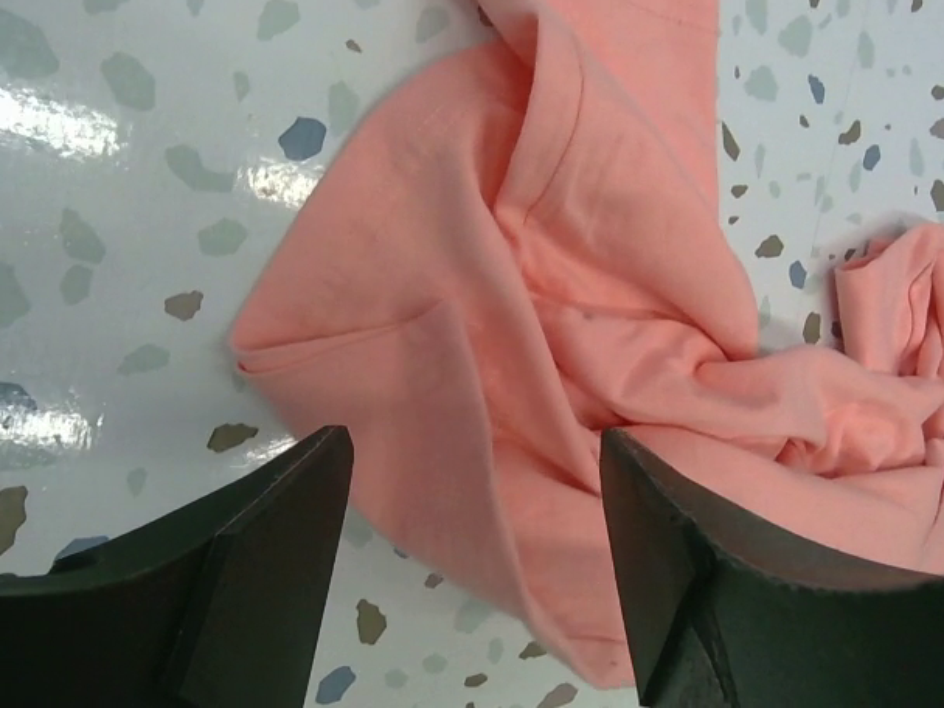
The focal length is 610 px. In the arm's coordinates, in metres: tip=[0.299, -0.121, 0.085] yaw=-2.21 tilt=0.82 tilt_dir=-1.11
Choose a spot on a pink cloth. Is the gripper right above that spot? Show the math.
Pink cloth: at (508, 280)
Where the gripper would land: (402, 392)
Gap right in the image ≈ 0.034 m
Gap up in the image ≈ 0.036 m
Image right, in the arm's axes = (cos(yaw), sin(yaw)) = (cos(-2.21), sin(-2.21)) = (-0.597, -0.803)
Image up, in the arm's axes = (-sin(yaw), cos(yaw)) = (0.803, -0.597)
Move = gap right × image right + gap up × image up = 0.034 × (-0.597, -0.803) + 0.036 × (0.803, -0.597) = (0.009, -0.049) m
Goal = tip + move = (0.299, -0.121) + (0.009, -0.049) = (0.308, -0.170) m
Length of the move = √(0.009² + (-0.049)²) = 0.050 m
Lined up (within 0.02 m)? 0.050 ≥ 0.02, so no
